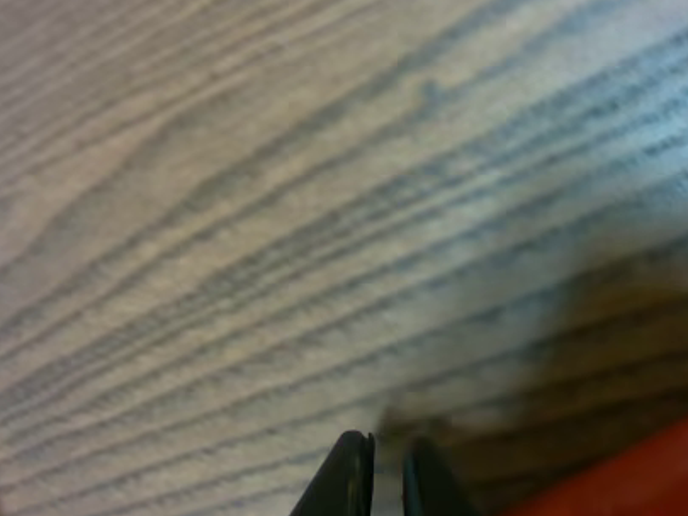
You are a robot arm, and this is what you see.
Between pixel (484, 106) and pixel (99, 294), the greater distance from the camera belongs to pixel (99, 294).
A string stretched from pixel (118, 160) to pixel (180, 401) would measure 0.063 meters.
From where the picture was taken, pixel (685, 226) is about 0.086 meters away.
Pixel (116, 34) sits 0.148 meters from the camera.
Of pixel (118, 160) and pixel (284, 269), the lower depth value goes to pixel (284, 269).
